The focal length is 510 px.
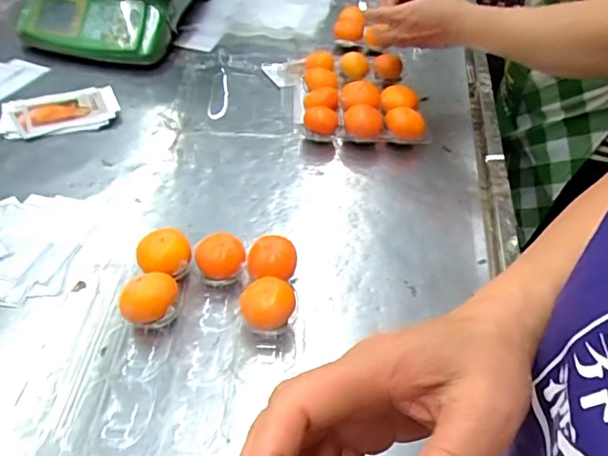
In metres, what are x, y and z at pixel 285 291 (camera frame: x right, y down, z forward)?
(-0.016, 0.056, 0.449)

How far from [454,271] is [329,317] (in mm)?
145

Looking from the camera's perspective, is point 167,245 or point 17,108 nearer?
point 167,245

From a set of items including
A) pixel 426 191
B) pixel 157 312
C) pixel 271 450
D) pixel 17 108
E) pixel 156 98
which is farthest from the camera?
pixel 156 98

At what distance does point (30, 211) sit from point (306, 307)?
31.7cm

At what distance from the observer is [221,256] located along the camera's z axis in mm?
480

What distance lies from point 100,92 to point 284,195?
1.089ft

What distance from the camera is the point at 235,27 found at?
0.886 m

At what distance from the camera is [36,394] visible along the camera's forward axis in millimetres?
416

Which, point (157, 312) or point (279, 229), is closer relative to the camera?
point (157, 312)

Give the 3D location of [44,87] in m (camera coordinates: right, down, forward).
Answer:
(-0.415, -0.224, 0.819)

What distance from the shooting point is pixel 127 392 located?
1.342ft

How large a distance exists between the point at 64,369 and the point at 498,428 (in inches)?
14.41

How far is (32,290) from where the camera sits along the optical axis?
487mm

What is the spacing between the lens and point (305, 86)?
0.774 meters

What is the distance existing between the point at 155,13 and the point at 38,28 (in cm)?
18.1

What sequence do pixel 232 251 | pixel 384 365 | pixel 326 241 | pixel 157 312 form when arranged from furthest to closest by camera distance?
1. pixel 326 241
2. pixel 232 251
3. pixel 157 312
4. pixel 384 365

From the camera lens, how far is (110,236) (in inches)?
21.64

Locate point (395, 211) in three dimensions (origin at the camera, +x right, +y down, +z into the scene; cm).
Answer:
(10.6, -1.9, 59.2)

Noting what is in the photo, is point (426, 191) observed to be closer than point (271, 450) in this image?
No

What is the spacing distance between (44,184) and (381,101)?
44.0 cm

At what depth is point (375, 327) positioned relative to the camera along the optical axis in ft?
1.577

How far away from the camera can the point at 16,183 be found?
0.605 metres
